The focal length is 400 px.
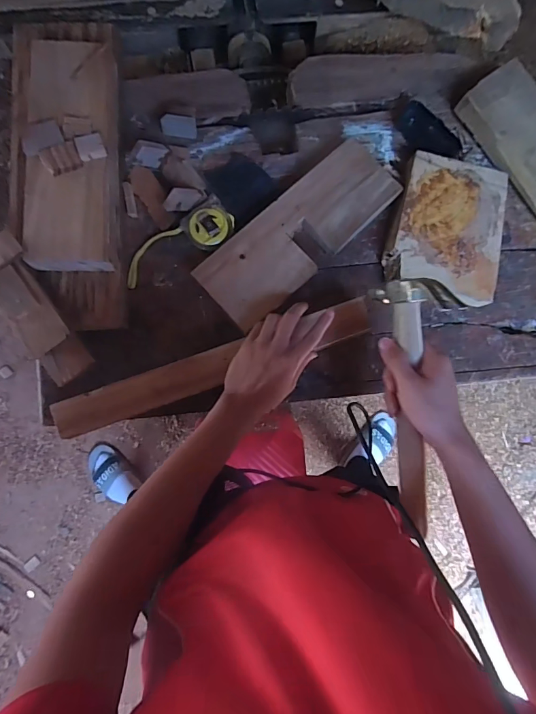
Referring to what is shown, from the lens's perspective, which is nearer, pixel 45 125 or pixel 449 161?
pixel 45 125

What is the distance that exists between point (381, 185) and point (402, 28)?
0.47m

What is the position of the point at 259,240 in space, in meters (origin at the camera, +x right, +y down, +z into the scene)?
(-0.012, -0.169, 0.582)

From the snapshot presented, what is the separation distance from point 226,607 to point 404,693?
0.517 feet

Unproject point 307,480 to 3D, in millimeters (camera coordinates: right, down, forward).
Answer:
(55, 172, 558)

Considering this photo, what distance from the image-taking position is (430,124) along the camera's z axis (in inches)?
25.56

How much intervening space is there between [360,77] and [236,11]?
1.045 ft

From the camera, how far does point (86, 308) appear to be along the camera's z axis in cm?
53.4

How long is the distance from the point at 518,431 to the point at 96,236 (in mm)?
1571

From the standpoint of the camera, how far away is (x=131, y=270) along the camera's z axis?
588 millimetres

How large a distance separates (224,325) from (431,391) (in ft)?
1.00

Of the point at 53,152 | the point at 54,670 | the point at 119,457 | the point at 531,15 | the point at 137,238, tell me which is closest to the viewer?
the point at 54,670

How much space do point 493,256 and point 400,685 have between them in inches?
22.66

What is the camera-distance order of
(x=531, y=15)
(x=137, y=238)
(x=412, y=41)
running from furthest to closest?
1. (x=531, y=15)
2. (x=412, y=41)
3. (x=137, y=238)

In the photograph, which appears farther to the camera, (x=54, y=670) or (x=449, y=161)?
(x=449, y=161)

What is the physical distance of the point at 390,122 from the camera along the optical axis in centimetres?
66.2

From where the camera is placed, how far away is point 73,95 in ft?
1.75

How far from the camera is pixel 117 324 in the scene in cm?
55.0

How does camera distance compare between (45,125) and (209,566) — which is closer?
(209,566)

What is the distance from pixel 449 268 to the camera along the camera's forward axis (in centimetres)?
59.3

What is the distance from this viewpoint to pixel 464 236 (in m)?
0.60

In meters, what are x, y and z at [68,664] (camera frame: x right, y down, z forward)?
(-0.142, 0.219, 0.285)

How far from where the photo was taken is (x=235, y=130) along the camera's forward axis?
2.105 feet
